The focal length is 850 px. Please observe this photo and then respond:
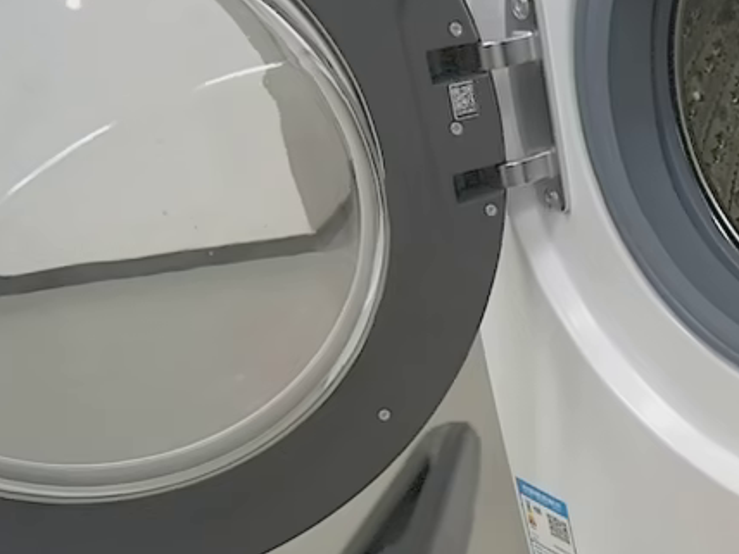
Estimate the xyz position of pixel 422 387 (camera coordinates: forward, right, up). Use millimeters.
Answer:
(558, 32, -72)

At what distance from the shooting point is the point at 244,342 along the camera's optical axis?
51.9cm

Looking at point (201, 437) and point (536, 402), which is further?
point (536, 402)

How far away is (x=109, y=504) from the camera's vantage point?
0.518 metres

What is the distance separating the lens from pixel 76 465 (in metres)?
0.509

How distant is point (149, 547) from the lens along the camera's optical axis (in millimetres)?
530

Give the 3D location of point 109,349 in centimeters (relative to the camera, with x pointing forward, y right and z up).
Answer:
(50.1, -13.3, -4.1)

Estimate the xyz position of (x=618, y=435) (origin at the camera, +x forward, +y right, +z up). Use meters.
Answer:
(0.574, 0.170, -0.111)

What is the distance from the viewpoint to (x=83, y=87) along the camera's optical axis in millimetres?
469

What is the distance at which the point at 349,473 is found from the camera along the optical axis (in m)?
0.555

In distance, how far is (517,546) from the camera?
83.9 centimetres

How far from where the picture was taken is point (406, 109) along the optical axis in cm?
51.6

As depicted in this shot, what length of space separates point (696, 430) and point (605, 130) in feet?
0.668

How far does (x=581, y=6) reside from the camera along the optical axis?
494mm

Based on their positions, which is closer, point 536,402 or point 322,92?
point 322,92

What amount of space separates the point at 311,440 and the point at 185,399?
0.076 meters

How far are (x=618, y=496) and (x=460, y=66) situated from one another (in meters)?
0.323

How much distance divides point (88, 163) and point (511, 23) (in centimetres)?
25.3

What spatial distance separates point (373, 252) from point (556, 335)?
15.3 cm

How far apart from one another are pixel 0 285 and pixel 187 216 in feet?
0.302
